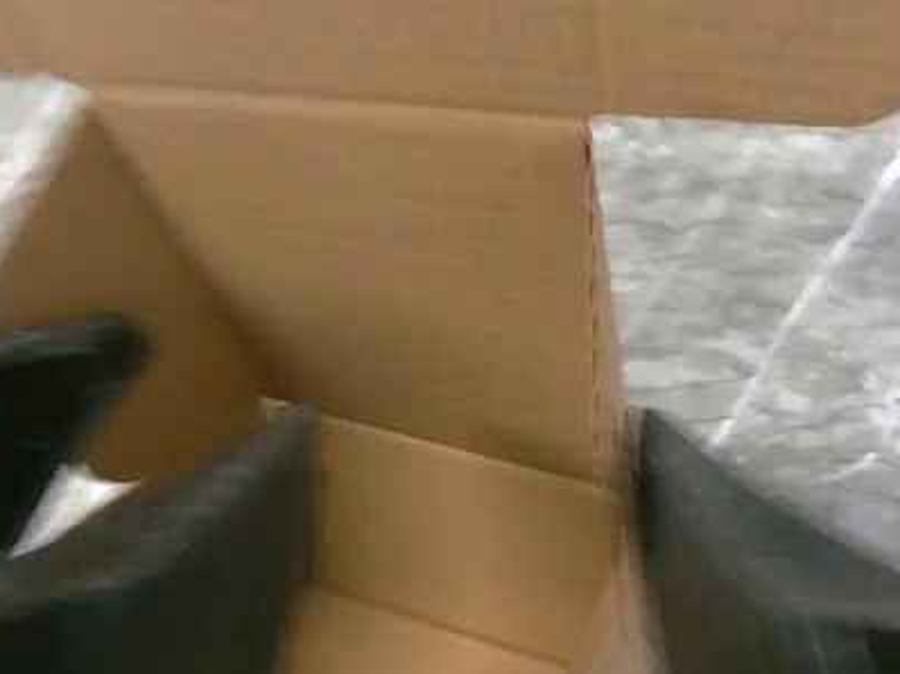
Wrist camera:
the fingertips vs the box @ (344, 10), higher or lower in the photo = lower
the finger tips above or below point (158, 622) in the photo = above
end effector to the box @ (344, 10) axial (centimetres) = 3
